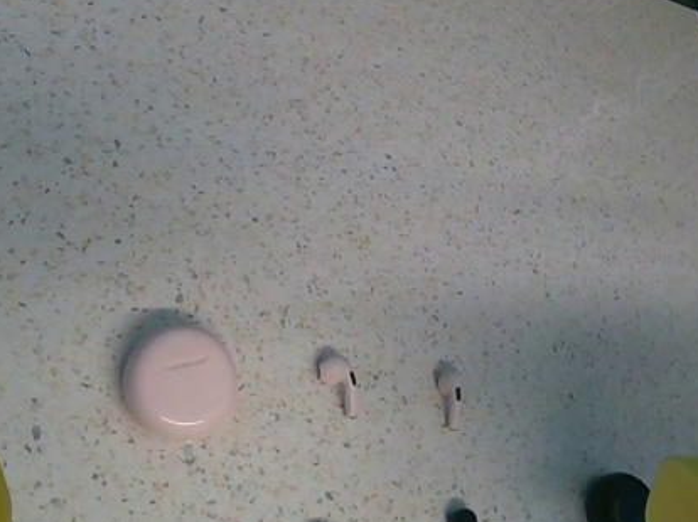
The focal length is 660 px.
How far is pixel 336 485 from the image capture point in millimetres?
319

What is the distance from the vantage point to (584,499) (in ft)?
1.318

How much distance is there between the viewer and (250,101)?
37.2 centimetres

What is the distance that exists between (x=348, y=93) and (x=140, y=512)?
272 millimetres

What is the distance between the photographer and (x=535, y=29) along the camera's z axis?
563mm

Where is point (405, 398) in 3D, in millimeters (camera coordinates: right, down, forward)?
(30, 74, 358)

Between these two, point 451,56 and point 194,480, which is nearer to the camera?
point 194,480

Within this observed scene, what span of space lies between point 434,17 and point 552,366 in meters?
0.268

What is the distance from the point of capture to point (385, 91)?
0.436 meters

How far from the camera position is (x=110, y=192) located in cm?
30.8

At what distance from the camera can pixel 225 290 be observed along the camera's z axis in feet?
1.059

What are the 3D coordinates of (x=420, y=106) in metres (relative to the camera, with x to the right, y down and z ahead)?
(0.048, -0.105, 0.449)

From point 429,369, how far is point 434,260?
70 mm

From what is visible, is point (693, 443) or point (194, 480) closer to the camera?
point (194, 480)

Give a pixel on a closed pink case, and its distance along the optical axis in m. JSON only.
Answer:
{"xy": [179, 376], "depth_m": 0.277}

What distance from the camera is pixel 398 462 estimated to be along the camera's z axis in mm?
342

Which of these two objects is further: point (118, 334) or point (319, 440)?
point (319, 440)

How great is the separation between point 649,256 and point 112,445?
1.424 feet
